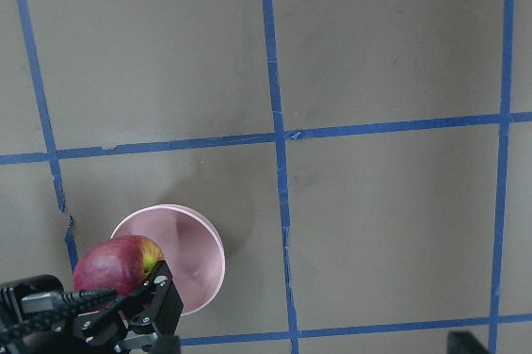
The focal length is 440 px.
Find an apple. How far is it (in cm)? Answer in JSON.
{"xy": [119, 265], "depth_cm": 34.7}
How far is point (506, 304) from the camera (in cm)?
51.0
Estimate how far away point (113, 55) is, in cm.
44.1
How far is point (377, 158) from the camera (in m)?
0.467
